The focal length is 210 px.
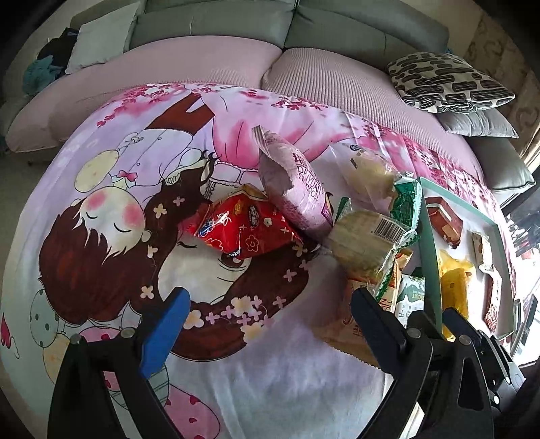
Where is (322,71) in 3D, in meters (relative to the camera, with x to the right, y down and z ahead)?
(0.133, -0.401, 0.389)

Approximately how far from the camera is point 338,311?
15.8 centimetres

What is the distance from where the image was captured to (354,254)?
13.8 centimetres

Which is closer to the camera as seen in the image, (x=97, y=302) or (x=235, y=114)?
(x=97, y=302)

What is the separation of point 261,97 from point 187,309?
32.1 cm

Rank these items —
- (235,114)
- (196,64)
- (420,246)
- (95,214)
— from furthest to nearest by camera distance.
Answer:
(196,64) > (235,114) > (420,246) > (95,214)

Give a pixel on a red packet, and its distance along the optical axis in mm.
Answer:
[243, 230], 147 mm

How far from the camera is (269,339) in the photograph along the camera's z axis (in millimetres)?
145

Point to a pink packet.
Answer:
[297,188]

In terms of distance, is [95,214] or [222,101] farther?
[222,101]

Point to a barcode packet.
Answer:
(367, 236)

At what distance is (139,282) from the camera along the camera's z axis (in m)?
0.145

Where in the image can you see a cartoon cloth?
[111, 209]

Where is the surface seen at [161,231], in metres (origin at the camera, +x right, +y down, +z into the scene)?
(-0.096, -0.001, 0.168)

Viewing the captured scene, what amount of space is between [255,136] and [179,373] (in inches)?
7.23

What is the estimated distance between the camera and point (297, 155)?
12.8cm

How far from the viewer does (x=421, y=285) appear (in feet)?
0.498

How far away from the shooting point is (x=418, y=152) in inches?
11.71

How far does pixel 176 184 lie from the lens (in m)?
0.187

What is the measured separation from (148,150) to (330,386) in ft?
0.973

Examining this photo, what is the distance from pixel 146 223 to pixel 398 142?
401 mm
